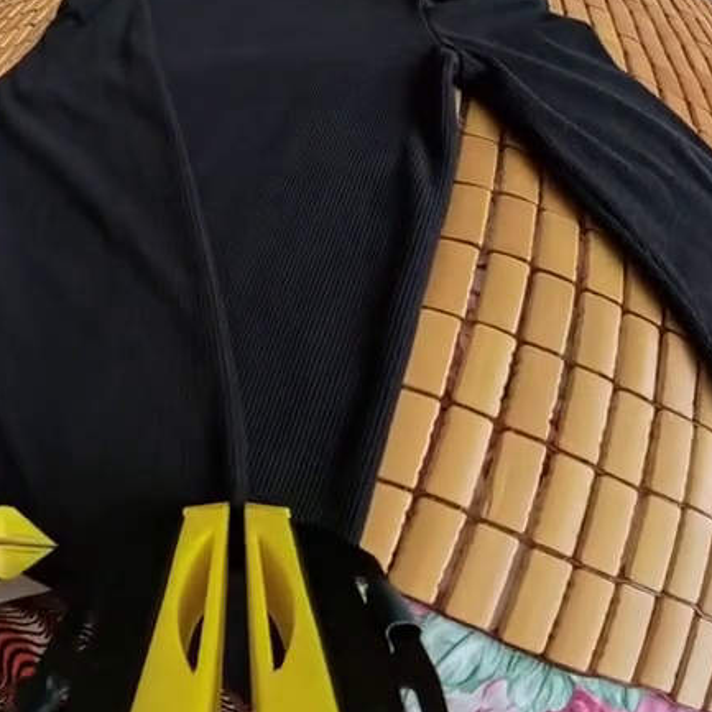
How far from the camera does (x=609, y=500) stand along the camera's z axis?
0.571 ft

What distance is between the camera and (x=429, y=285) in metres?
0.209

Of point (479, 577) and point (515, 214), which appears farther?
point (515, 214)

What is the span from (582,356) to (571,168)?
0.104m

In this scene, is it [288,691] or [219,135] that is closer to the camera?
[288,691]

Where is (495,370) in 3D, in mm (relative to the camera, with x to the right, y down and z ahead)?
(58, 4, 194)

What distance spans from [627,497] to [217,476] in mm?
170

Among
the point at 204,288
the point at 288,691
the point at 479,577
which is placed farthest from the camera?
the point at 204,288

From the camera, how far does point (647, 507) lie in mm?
174

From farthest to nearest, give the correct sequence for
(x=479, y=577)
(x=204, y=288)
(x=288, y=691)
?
(x=204, y=288)
(x=479, y=577)
(x=288, y=691)

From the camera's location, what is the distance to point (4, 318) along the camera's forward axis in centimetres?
20.6

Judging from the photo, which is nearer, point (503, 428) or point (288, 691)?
point (288, 691)

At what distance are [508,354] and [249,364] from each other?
0.109 m

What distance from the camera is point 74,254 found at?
22.0 centimetres

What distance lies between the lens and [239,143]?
24.4 centimetres

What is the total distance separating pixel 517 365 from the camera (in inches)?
7.68

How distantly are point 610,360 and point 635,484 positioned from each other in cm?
5.3

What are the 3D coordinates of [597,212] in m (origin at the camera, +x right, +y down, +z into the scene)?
(0.123, -0.078, 0.225)

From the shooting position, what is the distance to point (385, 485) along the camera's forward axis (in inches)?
6.84

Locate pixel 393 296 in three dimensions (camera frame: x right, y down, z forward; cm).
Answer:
(1.6, -2.5, 20.1)

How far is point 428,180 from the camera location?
227mm

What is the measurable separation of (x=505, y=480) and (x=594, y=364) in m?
0.068

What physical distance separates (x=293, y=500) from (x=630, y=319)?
17.5cm
